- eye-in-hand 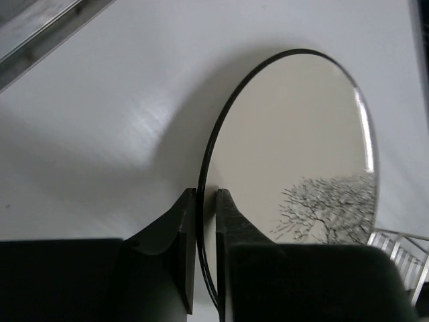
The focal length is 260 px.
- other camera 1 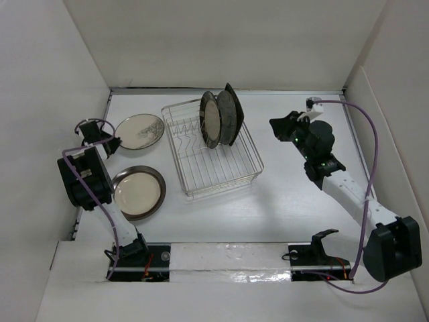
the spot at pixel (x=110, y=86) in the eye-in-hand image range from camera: 129 millimetres
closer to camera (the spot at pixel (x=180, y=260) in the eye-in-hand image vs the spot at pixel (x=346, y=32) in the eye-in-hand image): the spot at pixel (x=180, y=260) in the eye-in-hand image
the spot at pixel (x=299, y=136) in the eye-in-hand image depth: 198 millimetres
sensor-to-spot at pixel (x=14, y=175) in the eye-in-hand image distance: 115 millimetres
